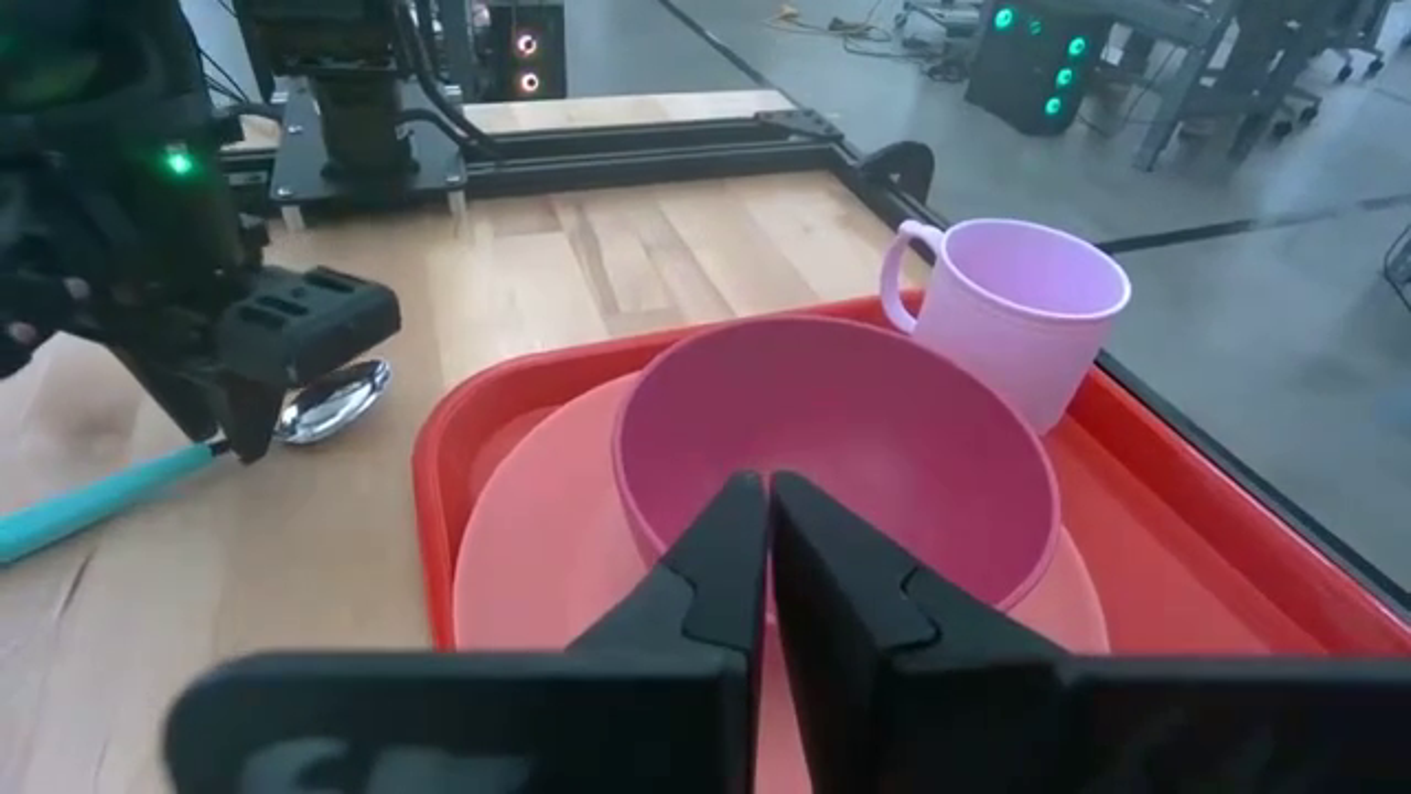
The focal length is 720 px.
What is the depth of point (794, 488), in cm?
9.8
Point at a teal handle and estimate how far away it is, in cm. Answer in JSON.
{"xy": [60, 517], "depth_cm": 28.1}
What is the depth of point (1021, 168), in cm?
288.3
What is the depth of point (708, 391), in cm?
28.9
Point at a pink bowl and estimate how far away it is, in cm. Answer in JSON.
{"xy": [805, 395], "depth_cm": 30.4}
